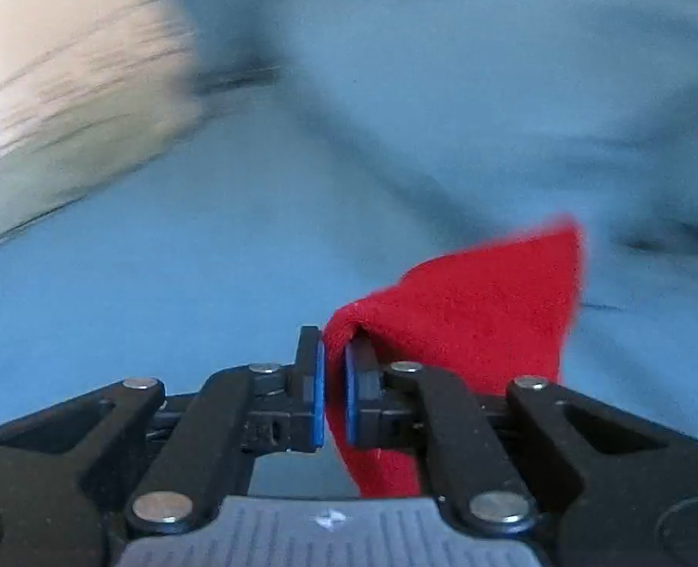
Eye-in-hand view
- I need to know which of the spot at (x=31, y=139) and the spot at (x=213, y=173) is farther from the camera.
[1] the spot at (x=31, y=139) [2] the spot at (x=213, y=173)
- [1]
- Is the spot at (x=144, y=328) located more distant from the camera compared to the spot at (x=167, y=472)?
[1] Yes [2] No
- [1]
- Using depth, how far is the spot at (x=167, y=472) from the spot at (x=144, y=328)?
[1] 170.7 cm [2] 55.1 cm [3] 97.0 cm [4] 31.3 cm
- [2]
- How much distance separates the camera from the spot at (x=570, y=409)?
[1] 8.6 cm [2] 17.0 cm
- [1]
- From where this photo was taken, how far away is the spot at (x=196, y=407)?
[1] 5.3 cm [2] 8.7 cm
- [2]
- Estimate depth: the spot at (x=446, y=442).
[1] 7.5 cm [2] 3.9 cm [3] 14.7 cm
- [1]
